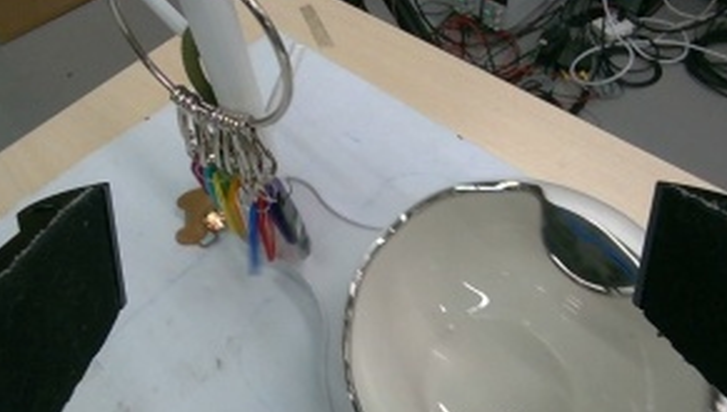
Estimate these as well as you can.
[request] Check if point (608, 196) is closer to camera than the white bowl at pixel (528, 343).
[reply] No.
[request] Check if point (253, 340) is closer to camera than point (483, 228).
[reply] No.
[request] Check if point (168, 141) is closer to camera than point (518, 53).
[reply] Yes.
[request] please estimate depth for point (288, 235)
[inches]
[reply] 11.3 inches.
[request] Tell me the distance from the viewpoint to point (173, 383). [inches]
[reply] 11.3 inches.
